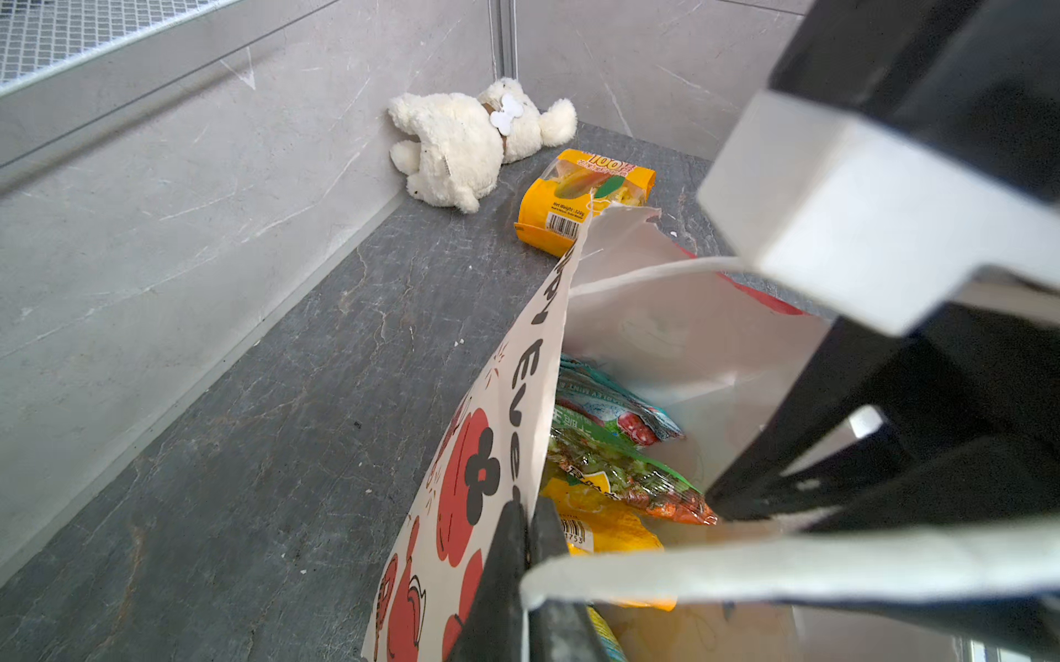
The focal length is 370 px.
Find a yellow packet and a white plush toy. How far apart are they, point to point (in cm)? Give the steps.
Yellow packet: at (583, 180), depth ≈ 48.6 cm
White plush toy: at (476, 134), depth ≈ 50.8 cm
Difference across the image ≈ 15.7 cm
Depth difference = 50.8 - 48.6 = 2.2 cm
Straight-line distance = √(difference across the image² + depth difference²) = √(15.7² + 2.2²) = 15.9 cm
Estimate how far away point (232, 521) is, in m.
0.34
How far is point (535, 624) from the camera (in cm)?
6.1
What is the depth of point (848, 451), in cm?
12.4
